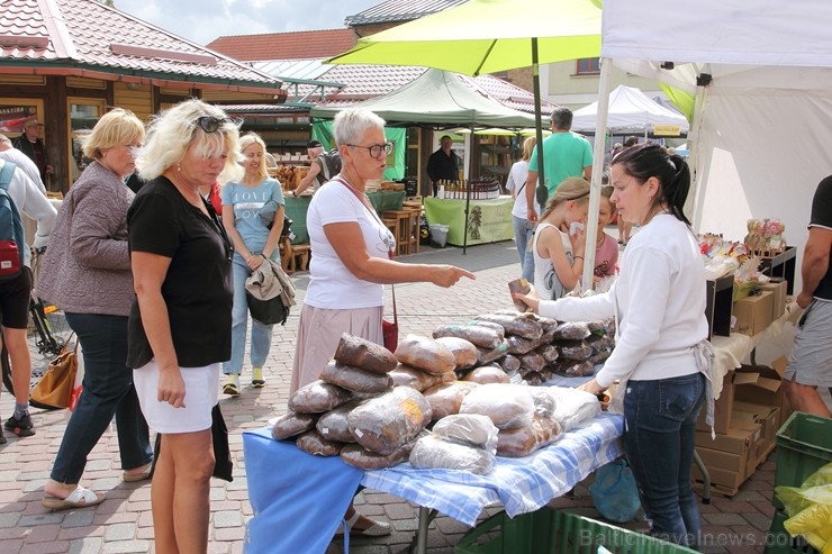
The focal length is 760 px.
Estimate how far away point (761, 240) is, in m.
5.660
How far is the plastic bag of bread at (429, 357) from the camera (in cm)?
296.5
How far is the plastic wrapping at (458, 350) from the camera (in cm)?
317.0
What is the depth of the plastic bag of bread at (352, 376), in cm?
265.4
